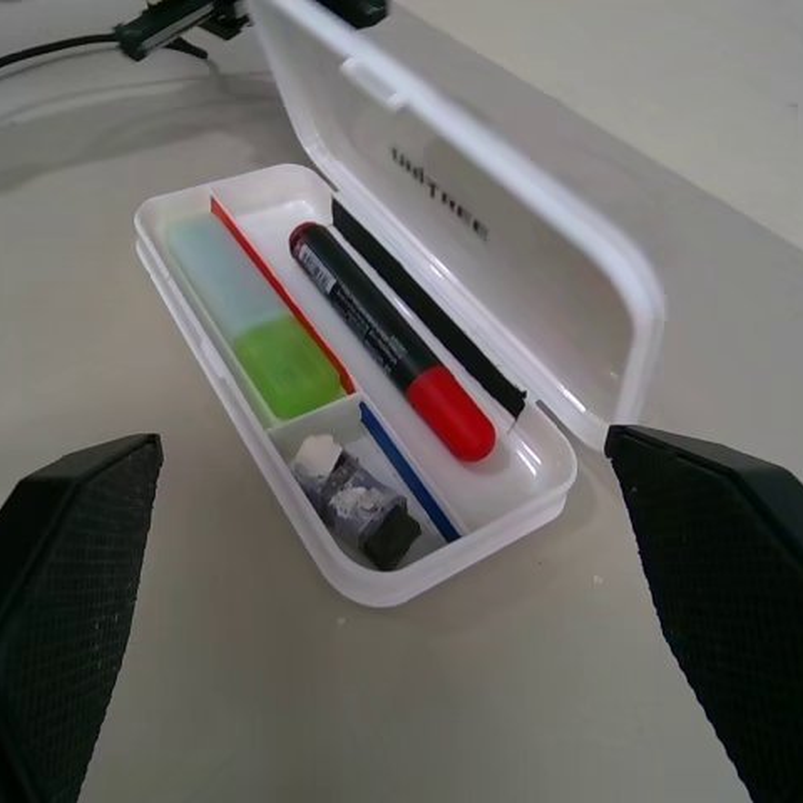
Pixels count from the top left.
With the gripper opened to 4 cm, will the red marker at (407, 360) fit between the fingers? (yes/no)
Yes.
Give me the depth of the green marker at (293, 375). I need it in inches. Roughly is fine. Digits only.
9
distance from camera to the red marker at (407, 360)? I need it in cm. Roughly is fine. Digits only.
24
